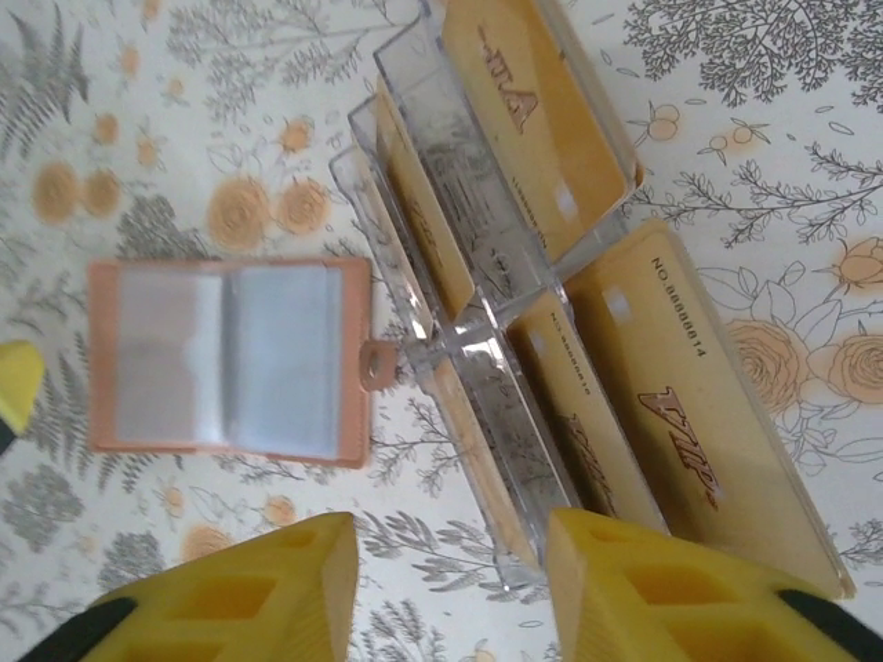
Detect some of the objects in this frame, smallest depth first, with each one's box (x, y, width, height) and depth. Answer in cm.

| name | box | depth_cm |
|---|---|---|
| gold VIP card | [566, 221, 288, 375] | 12.9 |
| gold VIP card | [443, 0, 196, 262] | 13.6 |
| gold VIP card | [508, 292, 160, 239] | 15.9 |
| gold VIP card | [377, 79, 98, 241] | 20.0 |
| clear plastic card holder | [428, 385, 117, 205] | 24.4 |
| clear plastic card holder | [375, 6, 188, 314] | 24.5 |
| clear plastic card holder | [330, 146, 117, 207] | 27.0 |

